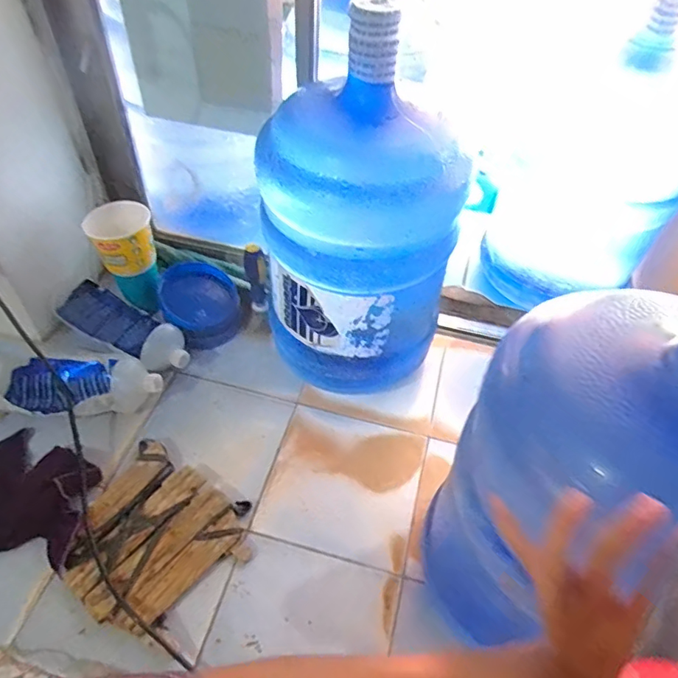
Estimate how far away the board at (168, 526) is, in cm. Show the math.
Endpoints: (212, 479), (95, 620)
Actual size: about 22.7 cm
Size in pixels = sqrt((212 - 95)^2 + (620 - 479)^2) = 183 px
Focal length: about 520 px
Depth = focal length * actual size / size in pixels = 520 * 22.7 / 183 = 64.5 cm
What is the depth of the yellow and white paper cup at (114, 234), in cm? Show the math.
Endpoints: (119, 200), (119, 276)
Actual size: about 11.9 cm
Size in pixels = 276 - 200 = 76 px
Depth = focal length * actual size / size in pixels = 520 * 11.9 / 76 = 81.4 cm
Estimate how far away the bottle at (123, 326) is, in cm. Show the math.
Endpoints: (67, 297), (187, 363)
Actual size: about 22.0 cm
Size in pixels = sqrt((187 - 67)^2 + (363 - 297)^2) = 137 px
Depth = focal length * actual size / size in pixels = 520 * 22.0 / 137 = 83.5 cm
